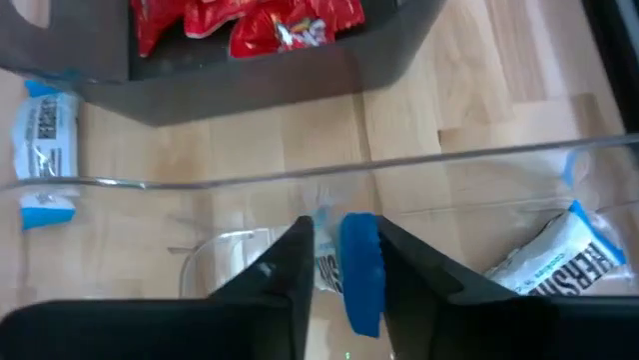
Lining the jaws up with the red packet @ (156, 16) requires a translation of 4.2 inches to the left and 3.1 inches up.
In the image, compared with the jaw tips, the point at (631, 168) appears higher.
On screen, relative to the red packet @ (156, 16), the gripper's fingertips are lower.
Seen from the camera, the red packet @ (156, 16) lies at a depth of 7.6 inches.
